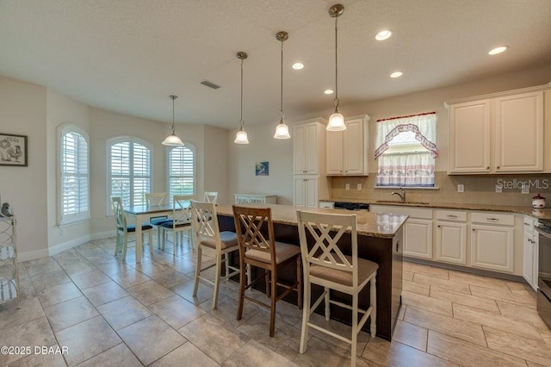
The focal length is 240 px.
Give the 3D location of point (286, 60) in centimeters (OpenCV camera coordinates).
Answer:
(13, -153, 296)

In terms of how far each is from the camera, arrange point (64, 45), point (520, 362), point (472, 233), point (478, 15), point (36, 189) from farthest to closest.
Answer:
1. point (36, 189)
2. point (472, 233)
3. point (64, 45)
4. point (478, 15)
5. point (520, 362)

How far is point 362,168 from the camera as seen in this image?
4258 millimetres

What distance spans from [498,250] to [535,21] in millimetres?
2522

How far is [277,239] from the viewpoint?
2.57 metres

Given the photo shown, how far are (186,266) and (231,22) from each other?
124 inches

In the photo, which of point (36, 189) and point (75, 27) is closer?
point (75, 27)

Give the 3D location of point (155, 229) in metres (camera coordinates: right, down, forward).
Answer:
(-2.71, 1.04, 5.36)

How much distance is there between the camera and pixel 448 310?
7.72ft

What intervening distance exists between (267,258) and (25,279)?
10.9 ft

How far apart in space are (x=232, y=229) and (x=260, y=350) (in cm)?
146

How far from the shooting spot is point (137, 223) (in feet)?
12.4

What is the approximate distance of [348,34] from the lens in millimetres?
2443

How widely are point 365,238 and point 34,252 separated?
4.99m

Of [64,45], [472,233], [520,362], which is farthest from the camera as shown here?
[472,233]

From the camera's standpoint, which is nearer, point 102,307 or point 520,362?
point 520,362

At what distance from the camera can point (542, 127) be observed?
9.66ft

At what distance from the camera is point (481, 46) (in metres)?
2.64

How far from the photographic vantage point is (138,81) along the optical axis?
3.60 metres

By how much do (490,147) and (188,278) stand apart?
443 centimetres

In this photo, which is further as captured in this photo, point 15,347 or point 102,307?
point 102,307

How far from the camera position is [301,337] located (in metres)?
1.80

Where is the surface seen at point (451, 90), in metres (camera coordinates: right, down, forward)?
(2.74, -1.44, 3.70)
